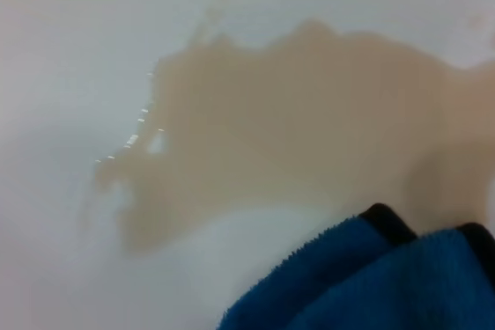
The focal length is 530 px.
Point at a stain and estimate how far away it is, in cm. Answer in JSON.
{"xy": [329, 120], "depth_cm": 19.0}
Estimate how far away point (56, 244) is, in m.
0.189
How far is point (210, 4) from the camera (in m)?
0.197
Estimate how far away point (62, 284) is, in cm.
18.7
